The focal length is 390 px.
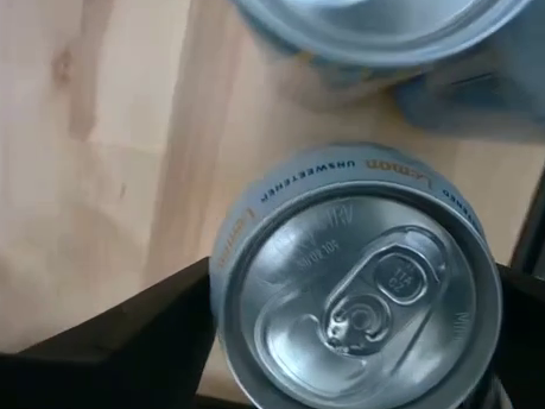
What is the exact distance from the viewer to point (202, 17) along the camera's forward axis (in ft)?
0.583

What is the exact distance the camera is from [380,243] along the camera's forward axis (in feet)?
0.240

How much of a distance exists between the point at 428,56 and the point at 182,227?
0.167 meters

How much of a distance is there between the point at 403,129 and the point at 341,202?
0.406ft

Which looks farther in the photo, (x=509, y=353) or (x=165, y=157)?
(x=165, y=157)

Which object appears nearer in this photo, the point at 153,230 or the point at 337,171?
the point at 337,171

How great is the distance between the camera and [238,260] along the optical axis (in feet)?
0.251

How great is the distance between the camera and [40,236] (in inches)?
8.11

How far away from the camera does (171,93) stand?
18.6 cm

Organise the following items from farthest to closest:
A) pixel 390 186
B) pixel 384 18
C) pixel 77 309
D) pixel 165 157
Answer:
pixel 77 309
pixel 165 157
pixel 390 186
pixel 384 18

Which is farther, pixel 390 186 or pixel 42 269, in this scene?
pixel 42 269

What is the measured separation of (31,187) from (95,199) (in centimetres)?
3.2

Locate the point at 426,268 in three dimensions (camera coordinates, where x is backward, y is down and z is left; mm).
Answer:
(-74, 13, -31)

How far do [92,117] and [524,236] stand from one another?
222mm

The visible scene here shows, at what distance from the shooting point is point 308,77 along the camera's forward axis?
0.180 meters

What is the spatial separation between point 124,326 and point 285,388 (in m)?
0.034

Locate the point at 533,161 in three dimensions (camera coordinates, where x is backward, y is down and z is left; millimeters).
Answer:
(-178, -21, -129)

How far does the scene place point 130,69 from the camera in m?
0.185

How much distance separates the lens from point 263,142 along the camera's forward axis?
187mm

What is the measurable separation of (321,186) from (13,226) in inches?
7.66

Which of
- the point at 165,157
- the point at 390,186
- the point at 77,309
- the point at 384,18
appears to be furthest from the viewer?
the point at 77,309

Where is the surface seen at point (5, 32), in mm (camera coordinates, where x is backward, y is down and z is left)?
(-186, -79, 122)

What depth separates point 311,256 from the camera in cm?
7.5
